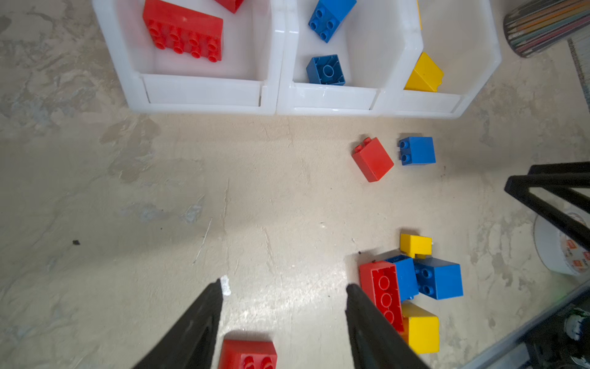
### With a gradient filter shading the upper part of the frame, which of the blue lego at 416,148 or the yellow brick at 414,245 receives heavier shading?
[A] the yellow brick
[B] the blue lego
B

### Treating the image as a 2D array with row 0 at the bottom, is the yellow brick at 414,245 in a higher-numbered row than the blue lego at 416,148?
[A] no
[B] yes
A

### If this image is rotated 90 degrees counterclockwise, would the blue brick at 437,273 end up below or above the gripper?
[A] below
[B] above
B

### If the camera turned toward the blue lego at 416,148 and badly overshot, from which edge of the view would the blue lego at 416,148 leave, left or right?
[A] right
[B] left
B

